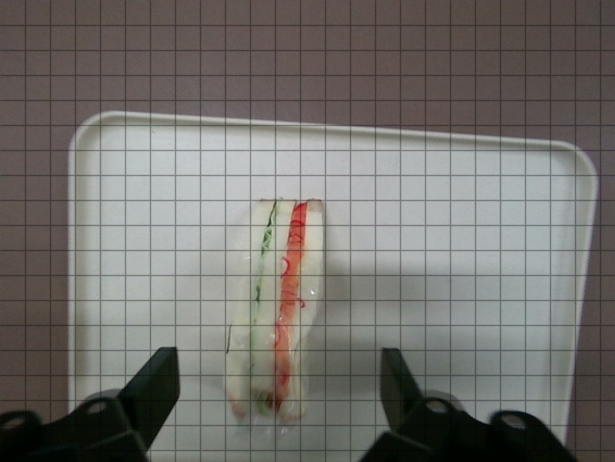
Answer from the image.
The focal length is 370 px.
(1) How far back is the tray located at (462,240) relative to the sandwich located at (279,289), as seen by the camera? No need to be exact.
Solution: 3 inches.
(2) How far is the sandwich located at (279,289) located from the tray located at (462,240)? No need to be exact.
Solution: 6 inches.
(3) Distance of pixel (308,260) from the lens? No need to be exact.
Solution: 9 inches.
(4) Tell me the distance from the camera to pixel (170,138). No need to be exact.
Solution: 11 inches.
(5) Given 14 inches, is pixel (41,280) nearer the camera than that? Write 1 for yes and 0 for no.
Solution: 1
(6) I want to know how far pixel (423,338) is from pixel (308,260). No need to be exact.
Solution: 5 inches.
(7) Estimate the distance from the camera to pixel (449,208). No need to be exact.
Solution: 11 inches.
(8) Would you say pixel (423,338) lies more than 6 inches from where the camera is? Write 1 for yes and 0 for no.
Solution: 1
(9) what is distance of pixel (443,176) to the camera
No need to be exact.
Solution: 11 inches.
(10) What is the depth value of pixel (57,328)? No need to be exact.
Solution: 11 inches.
